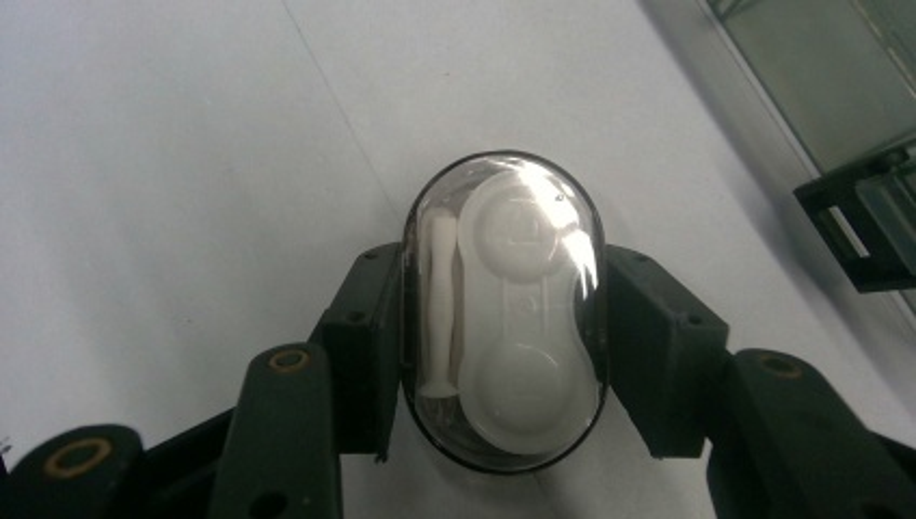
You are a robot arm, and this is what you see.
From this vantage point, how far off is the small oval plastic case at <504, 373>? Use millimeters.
about 79 millimeters
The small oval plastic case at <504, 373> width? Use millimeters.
about 35 millimeters
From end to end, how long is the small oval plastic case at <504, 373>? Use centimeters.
about 5.6 centimeters
